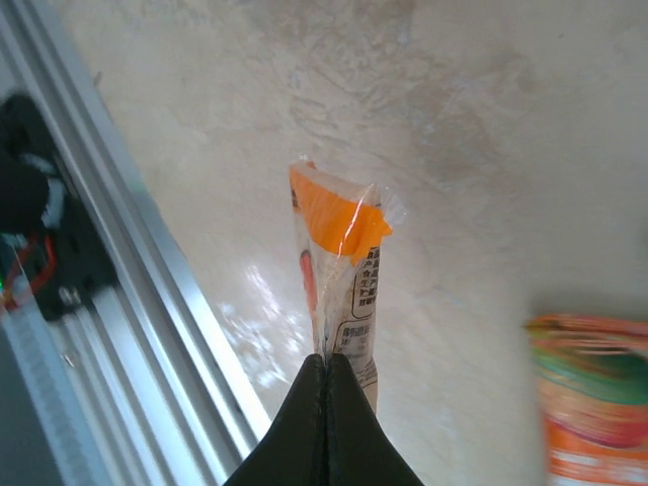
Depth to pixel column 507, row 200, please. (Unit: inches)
Pixel column 507, row 200 sits about 9.1 inches away.
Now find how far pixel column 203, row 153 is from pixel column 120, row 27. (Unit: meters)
Around 0.139 meters, point to point.
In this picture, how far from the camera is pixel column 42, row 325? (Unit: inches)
I'd say 12.7 inches.
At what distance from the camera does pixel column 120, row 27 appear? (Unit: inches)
12.8 inches, roughly.
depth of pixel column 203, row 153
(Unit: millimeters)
About 294 millimeters.
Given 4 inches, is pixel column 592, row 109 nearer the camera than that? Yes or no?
no
